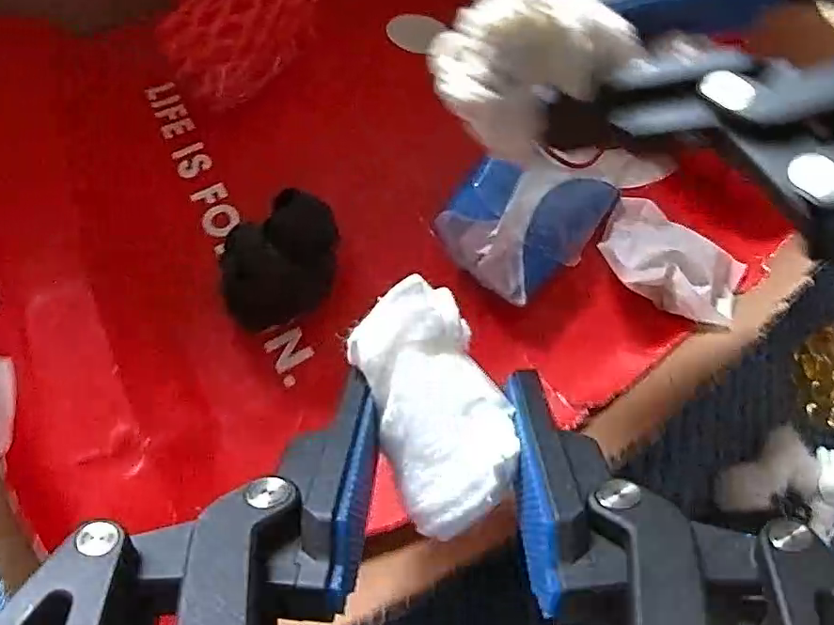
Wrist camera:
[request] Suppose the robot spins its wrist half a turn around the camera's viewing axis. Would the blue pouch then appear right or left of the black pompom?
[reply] left
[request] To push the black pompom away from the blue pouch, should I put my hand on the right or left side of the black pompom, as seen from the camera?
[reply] right
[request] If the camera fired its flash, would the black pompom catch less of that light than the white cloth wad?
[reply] yes
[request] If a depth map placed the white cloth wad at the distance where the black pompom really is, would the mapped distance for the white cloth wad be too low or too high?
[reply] too high
